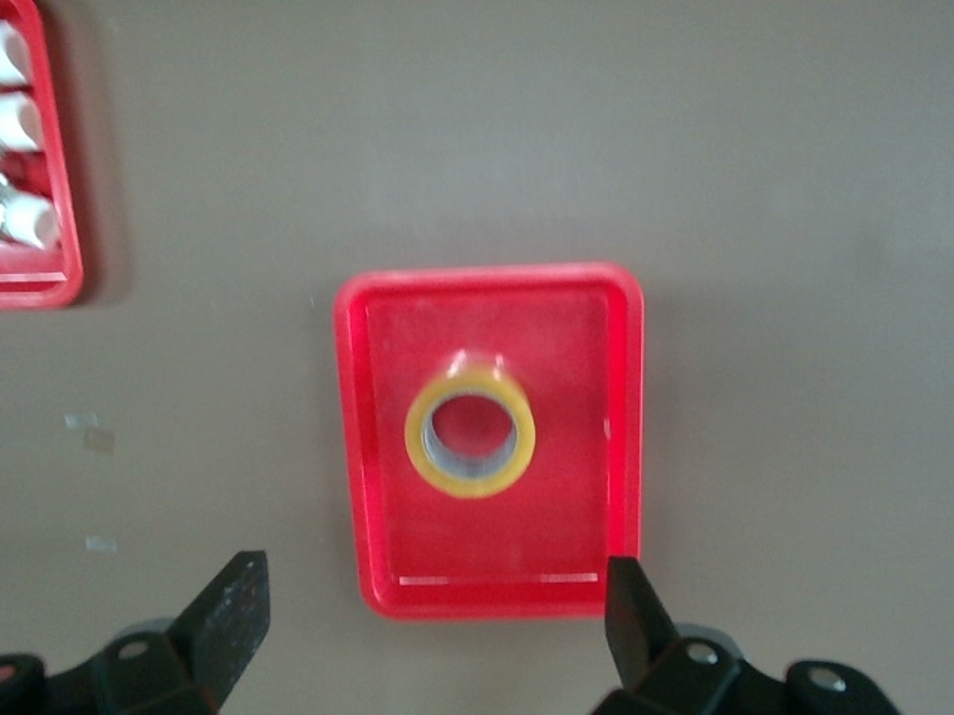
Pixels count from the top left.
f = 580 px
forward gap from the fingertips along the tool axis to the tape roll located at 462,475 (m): 0.338
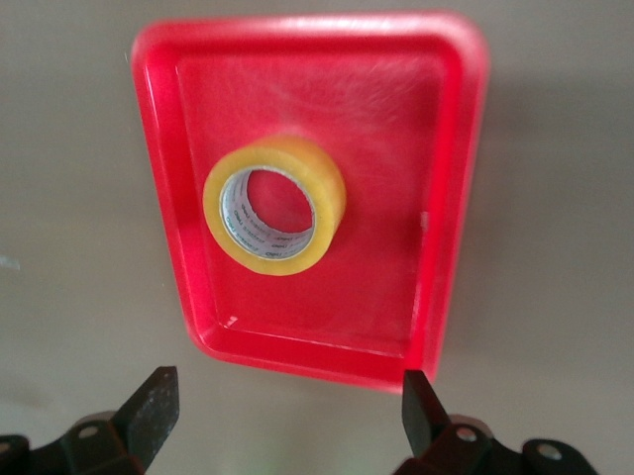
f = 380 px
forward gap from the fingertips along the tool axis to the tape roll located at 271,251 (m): 0.177
